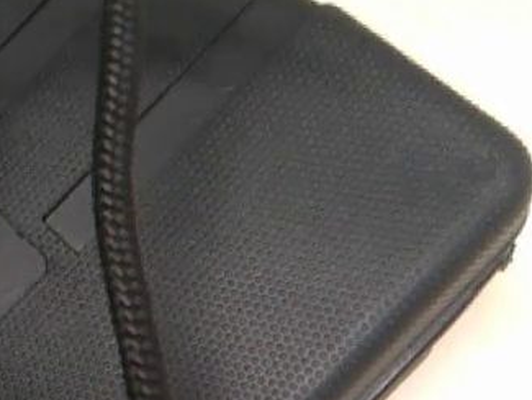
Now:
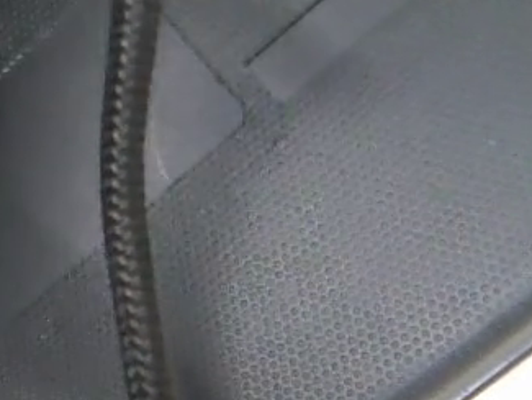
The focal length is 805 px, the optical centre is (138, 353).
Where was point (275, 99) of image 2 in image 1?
[72, 248]
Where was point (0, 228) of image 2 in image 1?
out of view
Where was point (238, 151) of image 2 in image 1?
[43, 297]
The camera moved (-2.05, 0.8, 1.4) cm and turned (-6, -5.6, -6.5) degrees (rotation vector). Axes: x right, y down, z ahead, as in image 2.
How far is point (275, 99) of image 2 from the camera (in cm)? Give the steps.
In image 1: (72, 248)
Lens distortion: small
Without the rotation = (72, 248) rotated by (6, 5.6, 6.5) degrees = (168, 159)
Disparity in x = 168 − 275 = -107 px
Pixels from centre = 168 − 138 = 30 px
Depth = (focal length × move right − pixels from centre × move ahead) ÷ disparity = (805 × (-2.05) − 30 × 1.4) ÷ (-107) = (-1650.25 − 42) ÷ (-107) = -1692.25 ÷ (-107) = 15.8 cm
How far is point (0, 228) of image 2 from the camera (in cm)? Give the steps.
In image 1: out of view, so can't triangulate
Depth ≈ 17.0 cm
